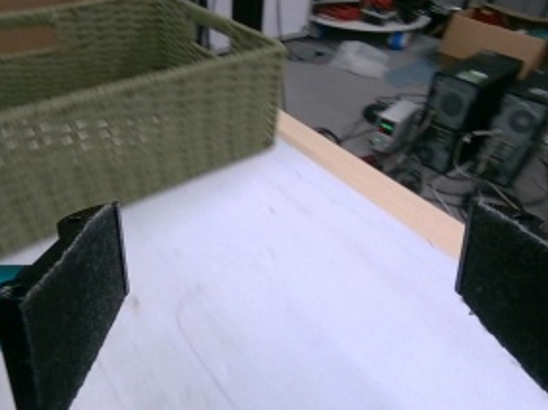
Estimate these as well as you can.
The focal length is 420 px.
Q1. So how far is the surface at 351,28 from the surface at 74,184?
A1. 258.5 cm or so.

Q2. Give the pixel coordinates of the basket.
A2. 60,122

